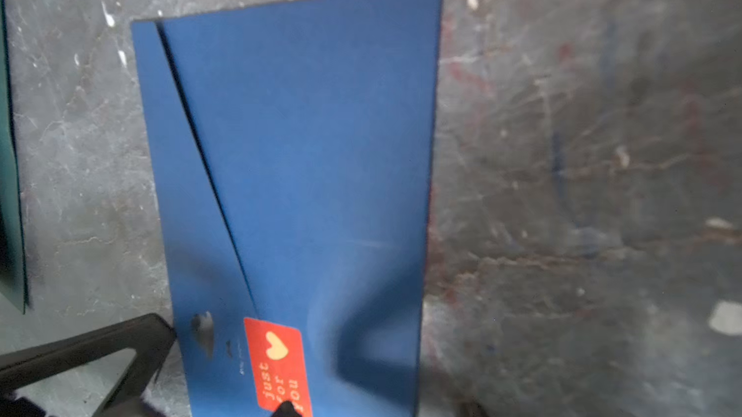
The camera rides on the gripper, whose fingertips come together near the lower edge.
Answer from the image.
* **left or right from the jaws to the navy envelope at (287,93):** Left
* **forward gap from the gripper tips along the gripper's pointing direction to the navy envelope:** 37 mm
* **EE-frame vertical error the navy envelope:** Up by 77 mm
